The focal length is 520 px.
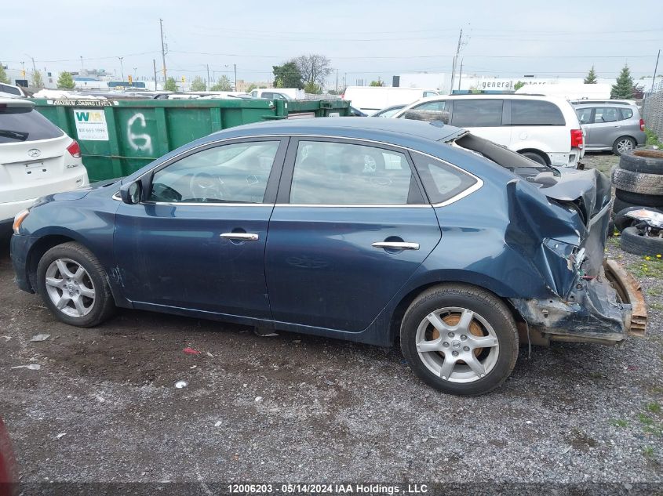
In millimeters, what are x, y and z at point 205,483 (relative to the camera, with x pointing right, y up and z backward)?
(-644, -1200, -2639)

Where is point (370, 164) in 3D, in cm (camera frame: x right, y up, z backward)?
(26, 55, -342)

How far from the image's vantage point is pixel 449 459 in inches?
110

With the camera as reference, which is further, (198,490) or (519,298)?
(519,298)

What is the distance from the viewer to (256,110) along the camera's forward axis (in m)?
6.65

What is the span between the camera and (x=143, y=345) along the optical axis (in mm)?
4055

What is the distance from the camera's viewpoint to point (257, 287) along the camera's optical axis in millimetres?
3611

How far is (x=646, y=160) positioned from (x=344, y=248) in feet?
17.2

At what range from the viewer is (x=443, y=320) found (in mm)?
3248

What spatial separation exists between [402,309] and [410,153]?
1.01 meters

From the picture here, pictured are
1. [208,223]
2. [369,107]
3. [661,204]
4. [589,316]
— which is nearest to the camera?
[589,316]

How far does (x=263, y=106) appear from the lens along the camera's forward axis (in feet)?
21.6

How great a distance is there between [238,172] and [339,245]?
101 cm

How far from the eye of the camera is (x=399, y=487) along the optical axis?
260 cm

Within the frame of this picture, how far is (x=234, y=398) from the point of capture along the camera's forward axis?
11.0 feet

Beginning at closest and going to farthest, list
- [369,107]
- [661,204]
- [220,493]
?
1. [220,493]
2. [661,204]
3. [369,107]

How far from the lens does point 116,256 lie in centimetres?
398

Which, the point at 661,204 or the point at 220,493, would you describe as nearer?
the point at 220,493

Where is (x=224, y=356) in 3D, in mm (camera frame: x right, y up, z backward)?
(-798, -810, -3873)

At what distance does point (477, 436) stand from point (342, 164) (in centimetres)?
188

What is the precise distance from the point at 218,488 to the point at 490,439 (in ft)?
4.97

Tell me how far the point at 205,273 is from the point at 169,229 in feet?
1.35

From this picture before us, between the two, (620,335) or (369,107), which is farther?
(369,107)
